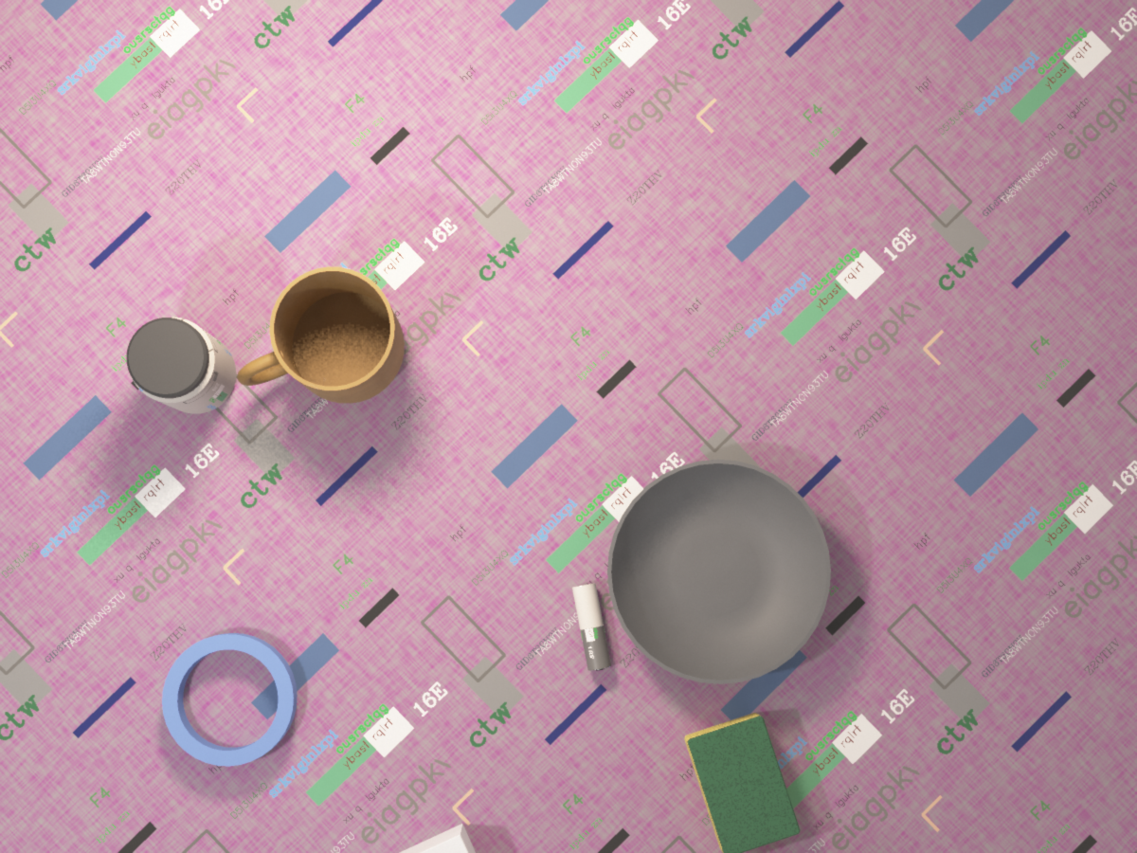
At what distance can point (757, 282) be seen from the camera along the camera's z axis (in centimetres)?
147.6

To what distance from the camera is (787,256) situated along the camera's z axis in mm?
1478

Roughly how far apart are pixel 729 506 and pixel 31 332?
558 millimetres

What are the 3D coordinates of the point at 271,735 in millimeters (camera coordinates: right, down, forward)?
(-224, 234, 1418)

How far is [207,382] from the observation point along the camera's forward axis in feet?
4.431

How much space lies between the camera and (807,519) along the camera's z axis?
56.32 inches

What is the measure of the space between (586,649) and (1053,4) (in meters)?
0.632

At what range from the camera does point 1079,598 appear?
146.5 centimetres

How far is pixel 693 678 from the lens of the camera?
1414mm

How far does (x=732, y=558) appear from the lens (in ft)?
4.778

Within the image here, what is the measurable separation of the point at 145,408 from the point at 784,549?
0.507 m

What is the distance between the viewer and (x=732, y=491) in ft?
4.754

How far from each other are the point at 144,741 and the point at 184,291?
0.349 metres

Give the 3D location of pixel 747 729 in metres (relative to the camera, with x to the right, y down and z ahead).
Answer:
(0.135, 0.228, 1.416)
